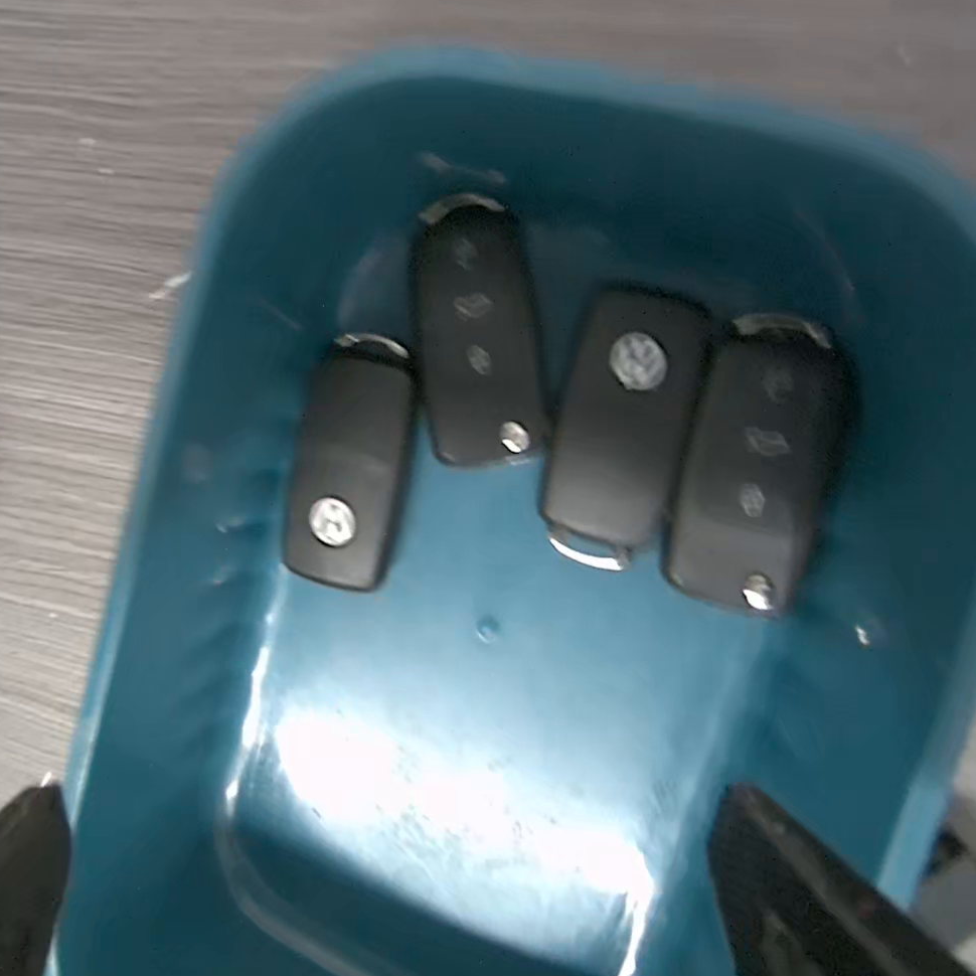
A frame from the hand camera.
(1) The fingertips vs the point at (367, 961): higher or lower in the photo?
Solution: higher
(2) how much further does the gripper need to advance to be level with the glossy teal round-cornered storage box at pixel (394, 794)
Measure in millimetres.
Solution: 76 mm
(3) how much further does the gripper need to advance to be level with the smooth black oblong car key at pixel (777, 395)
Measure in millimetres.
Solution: 84 mm
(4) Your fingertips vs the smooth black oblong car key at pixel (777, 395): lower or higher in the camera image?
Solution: lower
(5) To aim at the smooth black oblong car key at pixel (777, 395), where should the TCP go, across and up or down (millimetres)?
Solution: 85 mm to the right, 24 mm up
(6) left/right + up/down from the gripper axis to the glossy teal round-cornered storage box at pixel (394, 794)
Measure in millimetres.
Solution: 6 mm to the left, 96 mm down
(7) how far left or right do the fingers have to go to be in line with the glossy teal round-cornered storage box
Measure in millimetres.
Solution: 6 mm to the left
